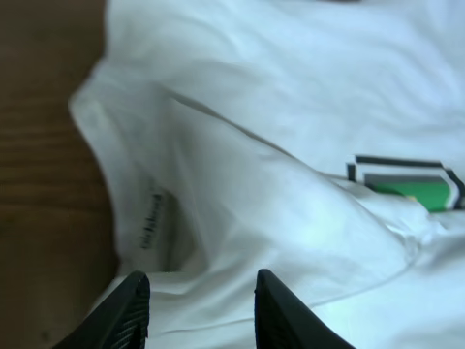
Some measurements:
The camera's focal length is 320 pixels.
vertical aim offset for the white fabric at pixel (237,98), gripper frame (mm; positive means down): -21
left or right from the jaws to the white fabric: right
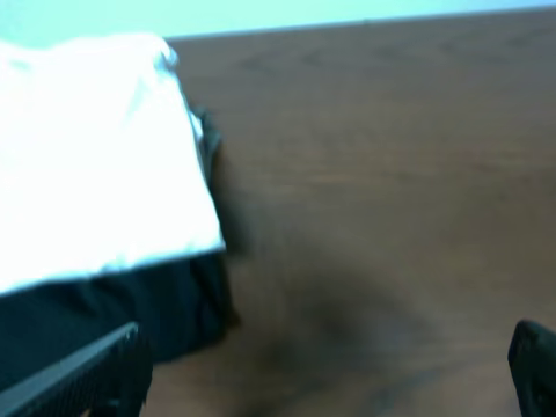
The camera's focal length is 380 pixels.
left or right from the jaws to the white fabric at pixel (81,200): left
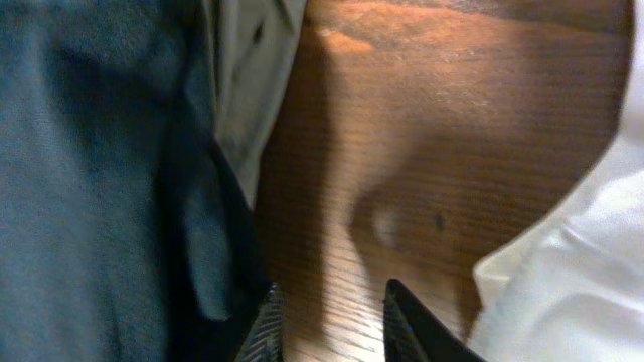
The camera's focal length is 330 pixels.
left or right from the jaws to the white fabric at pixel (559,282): right
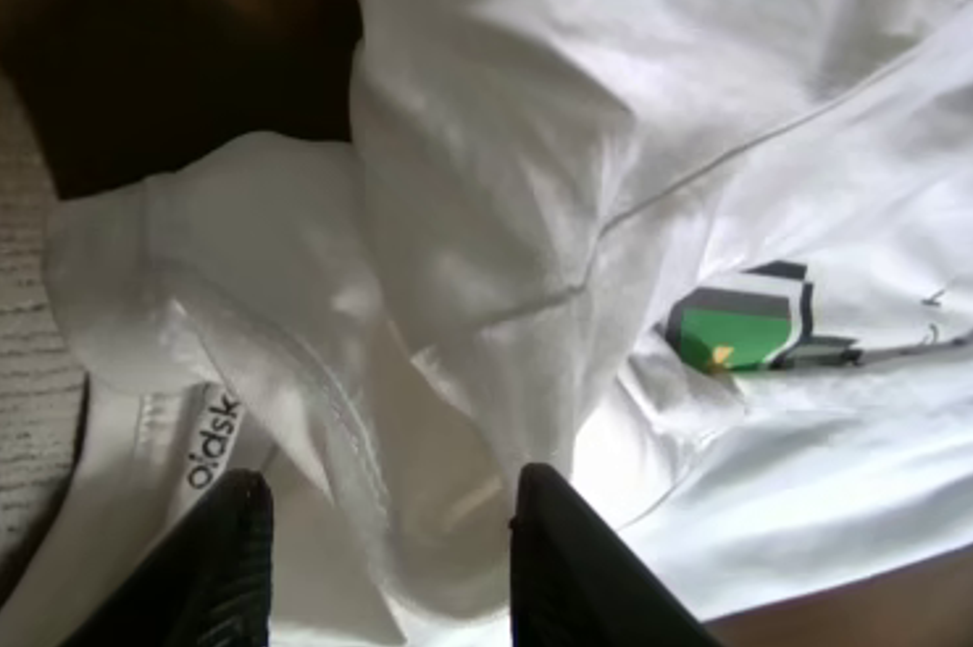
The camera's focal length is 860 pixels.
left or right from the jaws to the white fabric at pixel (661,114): right
